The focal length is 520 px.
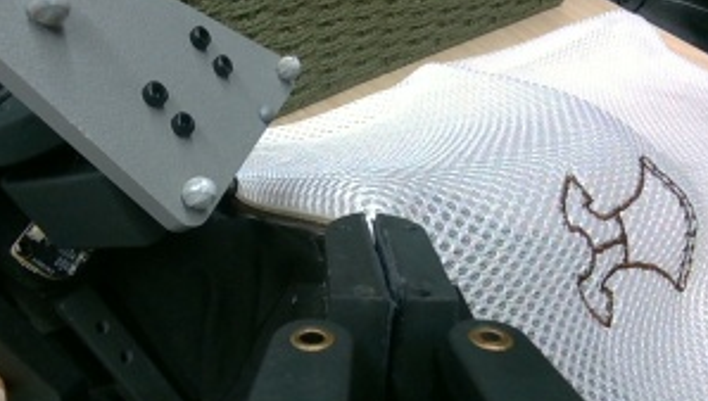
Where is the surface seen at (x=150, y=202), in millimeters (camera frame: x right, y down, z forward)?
(-28, 0, 69)

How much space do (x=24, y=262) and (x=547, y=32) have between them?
0.425 m

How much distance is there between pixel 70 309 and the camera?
0.094 metres

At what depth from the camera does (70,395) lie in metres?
0.091

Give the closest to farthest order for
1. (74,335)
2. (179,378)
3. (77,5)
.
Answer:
(77,5) < (74,335) < (179,378)

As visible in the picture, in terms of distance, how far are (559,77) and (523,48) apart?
37mm

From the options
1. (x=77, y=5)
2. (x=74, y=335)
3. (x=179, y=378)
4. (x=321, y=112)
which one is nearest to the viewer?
(x=77, y=5)

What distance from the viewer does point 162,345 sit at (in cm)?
13.0

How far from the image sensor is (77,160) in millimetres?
76

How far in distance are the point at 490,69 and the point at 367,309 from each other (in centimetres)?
32.1

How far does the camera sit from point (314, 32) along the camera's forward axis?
31.3 centimetres

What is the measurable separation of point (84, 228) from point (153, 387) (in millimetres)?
48

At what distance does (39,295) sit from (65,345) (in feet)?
0.042

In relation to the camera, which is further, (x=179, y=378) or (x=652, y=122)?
(x=652, y=122)

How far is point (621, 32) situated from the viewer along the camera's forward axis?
39.7 cm

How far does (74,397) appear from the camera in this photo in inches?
3.66

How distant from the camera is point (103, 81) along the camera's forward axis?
66 mm

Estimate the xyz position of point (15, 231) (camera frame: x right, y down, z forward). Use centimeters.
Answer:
(-6.1, 0.5, 8.9)

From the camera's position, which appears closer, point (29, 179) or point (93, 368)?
point (29, 179)

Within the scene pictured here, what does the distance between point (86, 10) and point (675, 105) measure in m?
0.386

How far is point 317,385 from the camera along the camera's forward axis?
76 mm

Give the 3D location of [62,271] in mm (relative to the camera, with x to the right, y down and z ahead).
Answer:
(-54, 13, 92)
